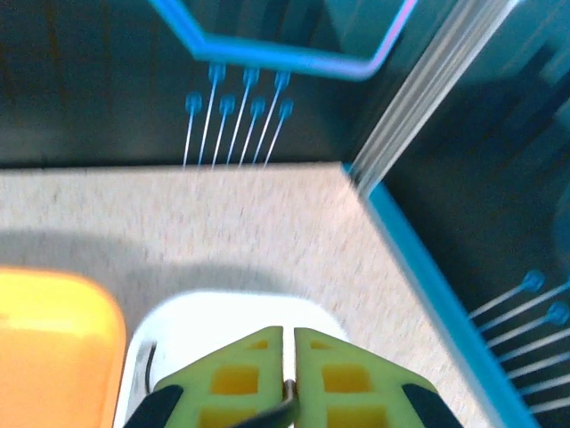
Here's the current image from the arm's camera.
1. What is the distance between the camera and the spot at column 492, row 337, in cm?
Close to 40.9cm.
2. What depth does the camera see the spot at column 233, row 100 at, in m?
Roughly 0.381m from the viewpoint.
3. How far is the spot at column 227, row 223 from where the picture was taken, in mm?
Maybe 392mm.
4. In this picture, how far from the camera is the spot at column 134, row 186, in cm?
38.0cm, roughly.
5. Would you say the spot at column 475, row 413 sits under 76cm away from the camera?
Yes
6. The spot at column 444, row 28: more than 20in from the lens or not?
No
